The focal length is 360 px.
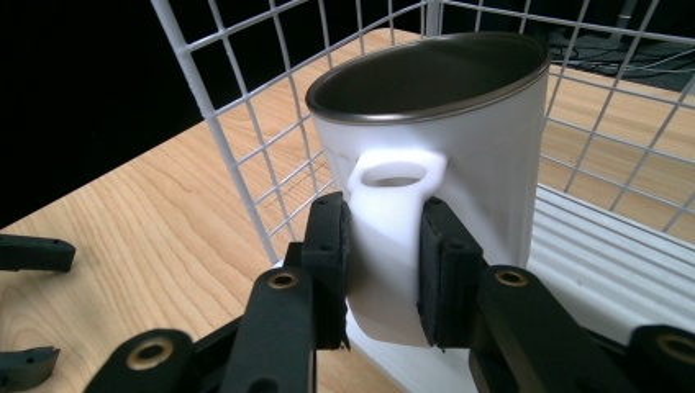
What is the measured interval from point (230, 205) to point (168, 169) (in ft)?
0.277

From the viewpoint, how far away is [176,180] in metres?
0.294

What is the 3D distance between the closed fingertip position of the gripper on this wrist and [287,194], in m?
0.164

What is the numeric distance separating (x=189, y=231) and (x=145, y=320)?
6.6 centimetres

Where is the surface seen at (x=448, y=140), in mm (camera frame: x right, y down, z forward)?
(26, -15, 91)

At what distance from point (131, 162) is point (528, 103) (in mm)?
331

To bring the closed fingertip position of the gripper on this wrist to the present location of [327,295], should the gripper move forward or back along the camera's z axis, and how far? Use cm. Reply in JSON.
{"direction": "back", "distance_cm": 3.7}

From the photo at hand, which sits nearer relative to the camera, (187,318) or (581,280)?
(581,280)

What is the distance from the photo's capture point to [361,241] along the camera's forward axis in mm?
85

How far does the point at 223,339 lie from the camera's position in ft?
0.213

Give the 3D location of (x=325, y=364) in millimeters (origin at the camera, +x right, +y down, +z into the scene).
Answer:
(-10, 84, 178)

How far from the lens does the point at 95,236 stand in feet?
0.851

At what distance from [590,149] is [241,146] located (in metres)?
0.281

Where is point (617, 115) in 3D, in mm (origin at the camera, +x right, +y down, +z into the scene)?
(224, -68, 291)

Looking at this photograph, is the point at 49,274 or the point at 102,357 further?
the point at 49,274

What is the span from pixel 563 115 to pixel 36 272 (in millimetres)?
420

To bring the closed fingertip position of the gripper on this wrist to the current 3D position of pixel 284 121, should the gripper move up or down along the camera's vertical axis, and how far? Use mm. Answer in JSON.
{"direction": "up", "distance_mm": 80}

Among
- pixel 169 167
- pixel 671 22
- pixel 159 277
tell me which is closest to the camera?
pixel 159 277

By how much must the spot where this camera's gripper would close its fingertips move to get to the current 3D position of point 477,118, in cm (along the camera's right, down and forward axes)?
(2.4, -2.8, -2.4)

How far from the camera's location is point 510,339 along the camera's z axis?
56 millimetres

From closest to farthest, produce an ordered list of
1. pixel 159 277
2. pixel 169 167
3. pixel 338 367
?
1. pixel 338 367
2. pixel 159 277
3. pixel 169 167

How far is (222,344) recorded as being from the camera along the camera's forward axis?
0.065 m

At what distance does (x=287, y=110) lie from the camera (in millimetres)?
353

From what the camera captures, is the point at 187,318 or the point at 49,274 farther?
the point at 49,274

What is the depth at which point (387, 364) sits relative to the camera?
0.161 meters

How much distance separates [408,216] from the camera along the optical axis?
0.270 feet

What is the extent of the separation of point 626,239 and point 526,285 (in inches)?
6.92
